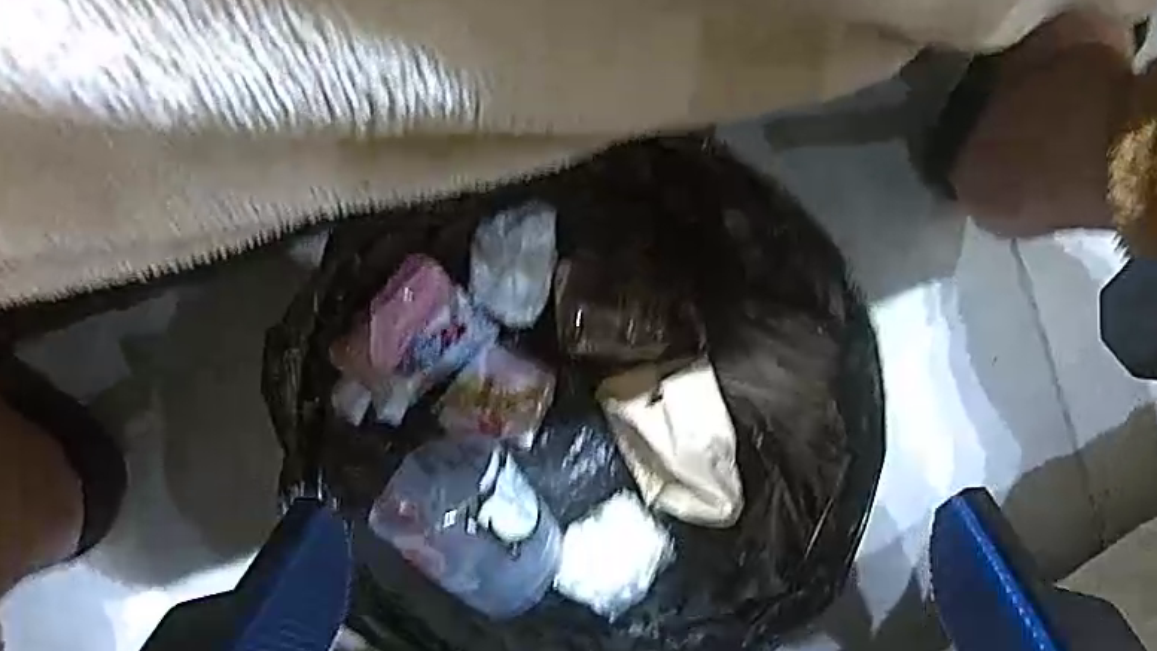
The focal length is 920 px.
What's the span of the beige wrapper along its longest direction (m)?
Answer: 0.082 m
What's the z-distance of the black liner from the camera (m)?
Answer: 0.392 m
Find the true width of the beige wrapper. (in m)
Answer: 0.056 m
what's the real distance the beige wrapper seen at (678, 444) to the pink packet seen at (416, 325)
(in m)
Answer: 0.141 m
